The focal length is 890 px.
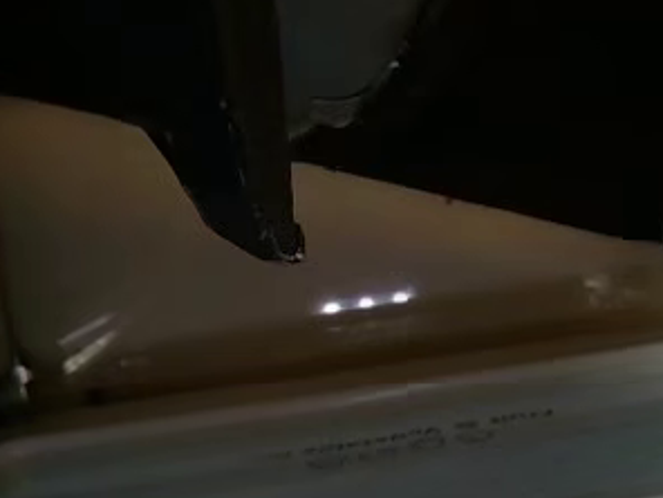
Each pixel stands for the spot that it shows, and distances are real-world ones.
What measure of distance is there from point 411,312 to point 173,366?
160mm

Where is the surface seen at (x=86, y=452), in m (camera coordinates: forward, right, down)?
(0.504, -0.138, 0.115)

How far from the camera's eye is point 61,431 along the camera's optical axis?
52.8cm

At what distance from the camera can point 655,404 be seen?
0.47 metres

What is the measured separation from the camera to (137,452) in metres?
0.50

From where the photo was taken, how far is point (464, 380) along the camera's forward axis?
0.51m

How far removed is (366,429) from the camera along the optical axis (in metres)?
0.48

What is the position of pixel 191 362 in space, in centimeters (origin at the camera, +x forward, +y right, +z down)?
(58.8, -9.1, 7.5)

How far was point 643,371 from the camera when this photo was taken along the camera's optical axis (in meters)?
0.50

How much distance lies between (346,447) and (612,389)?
15.8cm

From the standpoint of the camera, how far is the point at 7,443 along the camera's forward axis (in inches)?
20.19

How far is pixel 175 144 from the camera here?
8.5cm

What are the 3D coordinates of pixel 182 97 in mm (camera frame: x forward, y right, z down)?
(80, -13, -13)

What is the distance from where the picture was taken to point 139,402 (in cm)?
57.0
